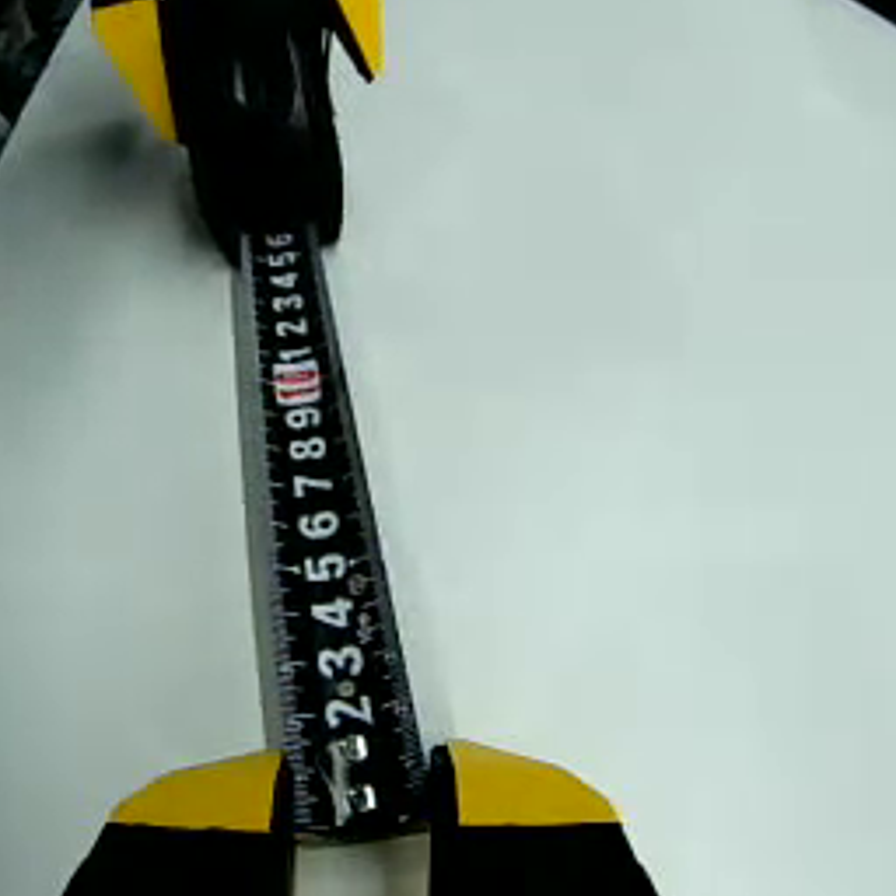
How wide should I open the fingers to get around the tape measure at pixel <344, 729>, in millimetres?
25 mm
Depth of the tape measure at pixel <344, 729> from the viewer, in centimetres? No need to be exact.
Looks like 12 cm.
